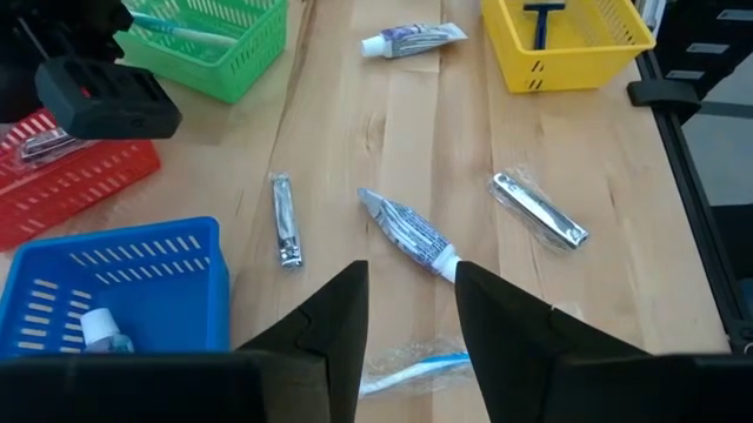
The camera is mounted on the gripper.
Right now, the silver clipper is 18.6 cm from the gripper tips.
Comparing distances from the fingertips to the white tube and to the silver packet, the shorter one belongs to the white tube.
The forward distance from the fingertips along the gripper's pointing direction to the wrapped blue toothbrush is 9.6 cm.
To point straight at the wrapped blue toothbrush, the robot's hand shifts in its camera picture down.
